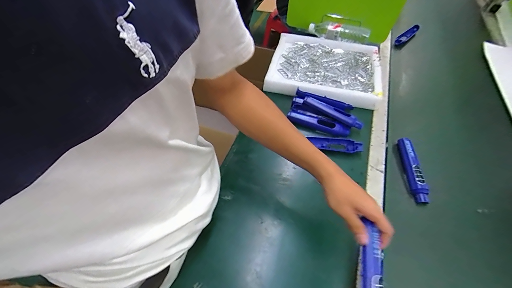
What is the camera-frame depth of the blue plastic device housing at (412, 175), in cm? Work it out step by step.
Edge pixels: (402, 138), (424, 204)
True span across the line of sight ~ 17.5 cm
Apparent span = sqrt((424 - 402)**2 + (204 - 138)**2) = 70 px
Focal length ~ 220 px
Depth = focal length * true span / apparent span = 220 * 17.5 / 70 = 55.0 cm
